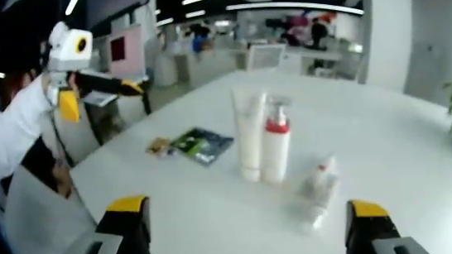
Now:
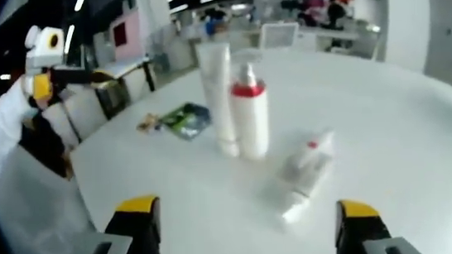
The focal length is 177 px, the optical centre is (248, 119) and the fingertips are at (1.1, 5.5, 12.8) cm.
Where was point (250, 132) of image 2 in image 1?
[275, 162]
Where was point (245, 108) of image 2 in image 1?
[274, 142]
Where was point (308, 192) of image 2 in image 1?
[326, 205]
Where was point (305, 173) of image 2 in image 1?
[319, 191]
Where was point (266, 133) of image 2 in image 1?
[285, 161]
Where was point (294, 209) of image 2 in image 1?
[318, 219]
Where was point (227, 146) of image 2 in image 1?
[249, 172]
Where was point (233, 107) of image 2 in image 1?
[262, 141]
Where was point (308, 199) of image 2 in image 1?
[326, 210]
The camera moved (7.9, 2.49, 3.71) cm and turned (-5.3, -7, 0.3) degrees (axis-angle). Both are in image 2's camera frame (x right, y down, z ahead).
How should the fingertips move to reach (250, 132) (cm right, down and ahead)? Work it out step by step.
In image 1: (275, 162)
Lens distortion: small
With the camera's turn undone = (275, 162) rotated by (5.3, 7, -0.3) degrees = (297, 146)
Parallax in x = 297 − 250 = 47 px
Pixels from centre = 297 − 248 = 49 px
Depth = (focal length × move right − pixels from centre × move ahead) ÷ parallax = (177 × 7.9 − 49 × 3.71) ÷ 47 = (1398.3 − 181.79) ÷ 47 = 1216.51 ÷ 47 = 25.9 cm
Right of the camera = (x − centre x) × depth ÷ focal length = (250 − 248) × 25.9 ÷ 177 = 0.3 cm
Down from the camera = (y − centre y) × depth ÷ focal length = (132 − 119) × 25.9 ÷ 177 = 1.9 cm
From the fingertips = (right, down, depth) − fingertips = (0.3, 1.9, 25.9) − (1.1, 5.5, 12.8) = (-0.8, -3.6, 13.1) cm
If I closed now, would that point be between the fingertips? no
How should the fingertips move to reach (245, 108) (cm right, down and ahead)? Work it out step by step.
In image 1: (274, 142)
Lens distortion: small
With the camera's turn undone = (274, 142) rotated by (5.3, 7, -0.3) degrees = (296, 126)
Parallax in x = 296 − 245 = 51 px
Pixels from centre = 296 − 248 = 48 px
Depth = (focal length × move right − pixels from centre × move ahead) ÷ parallax = (177 × 7.9 − 48 × 3.71) ÷ 51 = (1398.3 − 178.08) ÷ 51 = 1220.22 ÷ 51 = 23.9 cm
Right of the camera = (x − centre x) × depth ÷ focal length = (245 − 248) × 23.9 ÷ 177 = -0.4 cm
Down from the camera = (y − centre y) × depth ÷ focal length = (108 − 119) × 23.9 ÷ 177 = -1.5 cm
From the fingertips = (right, down, depth) − fingertips = (-0.4, -1.5, 23.9) − (1.1, 5.5, 12.8) = (-1.5, -7.0, 11.1) cm
If I closed now, would that point be between the fingertips? no
